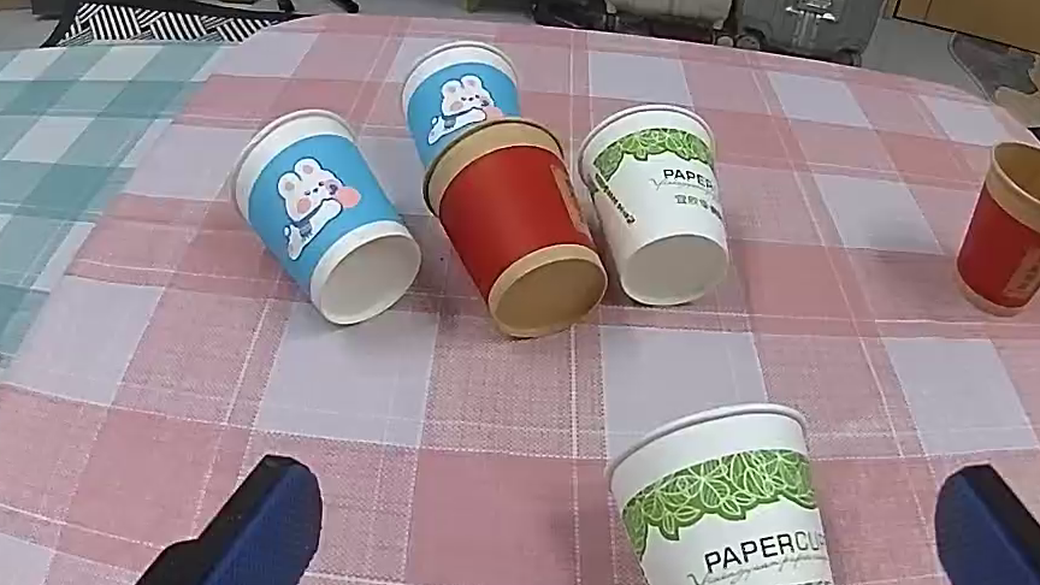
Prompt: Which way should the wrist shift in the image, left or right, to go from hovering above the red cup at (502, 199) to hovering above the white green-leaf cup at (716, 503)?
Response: Right

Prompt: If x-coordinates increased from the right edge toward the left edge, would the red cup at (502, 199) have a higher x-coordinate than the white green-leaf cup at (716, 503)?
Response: Yes

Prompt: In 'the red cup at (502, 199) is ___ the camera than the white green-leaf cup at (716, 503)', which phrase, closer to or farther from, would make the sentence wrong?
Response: Closer to

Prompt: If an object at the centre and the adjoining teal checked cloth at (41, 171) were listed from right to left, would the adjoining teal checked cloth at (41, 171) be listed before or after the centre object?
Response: After

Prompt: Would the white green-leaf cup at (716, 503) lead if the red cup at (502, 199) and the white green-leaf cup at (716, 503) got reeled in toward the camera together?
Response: Yes

